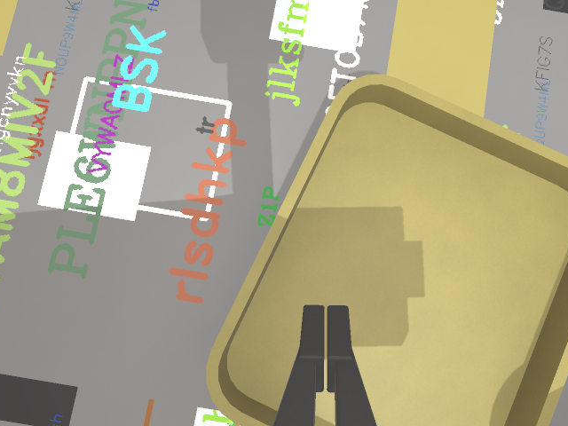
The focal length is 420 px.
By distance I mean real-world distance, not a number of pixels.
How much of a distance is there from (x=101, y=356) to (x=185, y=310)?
0.042 m

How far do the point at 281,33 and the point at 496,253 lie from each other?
15.0 centimetres

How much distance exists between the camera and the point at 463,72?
207 mm

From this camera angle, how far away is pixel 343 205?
198mm

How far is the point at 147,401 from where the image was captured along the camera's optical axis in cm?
19.3

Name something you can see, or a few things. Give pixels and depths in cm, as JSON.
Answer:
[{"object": "tray", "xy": [424, 266], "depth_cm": 19.2}]

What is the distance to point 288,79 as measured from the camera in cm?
21.0

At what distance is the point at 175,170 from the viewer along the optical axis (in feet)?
0.676

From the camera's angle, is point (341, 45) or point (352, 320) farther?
point (341, 45)

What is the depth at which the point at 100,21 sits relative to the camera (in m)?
0.217

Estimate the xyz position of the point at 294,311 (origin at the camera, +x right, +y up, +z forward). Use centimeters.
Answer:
(0.5, -4.5, 19.2)

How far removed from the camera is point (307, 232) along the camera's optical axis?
19.7 cm

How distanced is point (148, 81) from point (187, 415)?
0.158m

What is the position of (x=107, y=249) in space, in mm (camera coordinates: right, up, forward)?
(-81, -17, 202)

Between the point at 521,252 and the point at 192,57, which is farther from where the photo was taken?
the point at 192,57

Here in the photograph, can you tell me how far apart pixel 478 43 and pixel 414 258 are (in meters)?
0.115

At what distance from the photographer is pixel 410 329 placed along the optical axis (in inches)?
7.45
